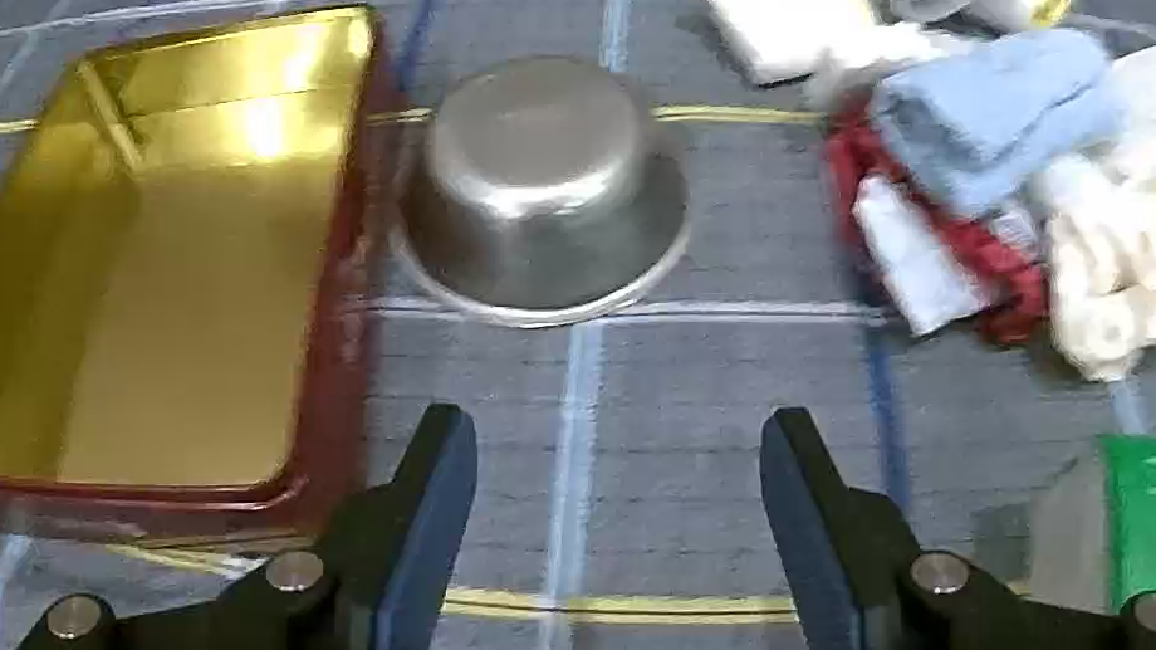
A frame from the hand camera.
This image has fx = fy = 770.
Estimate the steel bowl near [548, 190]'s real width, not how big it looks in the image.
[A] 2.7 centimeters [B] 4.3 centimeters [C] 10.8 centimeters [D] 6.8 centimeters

[C] 10.8 centimeters

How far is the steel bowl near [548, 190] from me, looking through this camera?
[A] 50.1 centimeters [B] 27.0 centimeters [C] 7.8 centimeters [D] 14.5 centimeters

[B] 27.0 centimeters

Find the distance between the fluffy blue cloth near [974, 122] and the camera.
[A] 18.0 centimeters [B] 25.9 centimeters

[B] 25.9 centimeters

